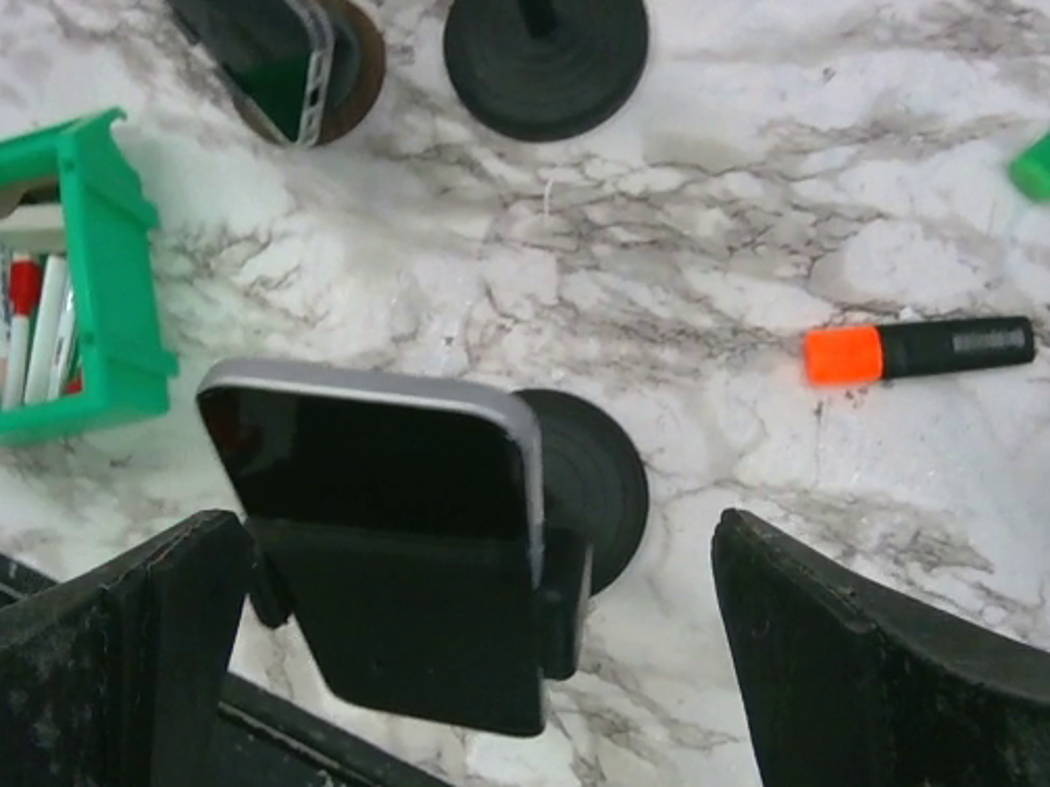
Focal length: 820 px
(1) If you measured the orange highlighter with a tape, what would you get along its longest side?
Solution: around 106 mm
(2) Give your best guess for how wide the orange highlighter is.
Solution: around 25 mm
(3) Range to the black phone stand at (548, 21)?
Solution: around 420 mm
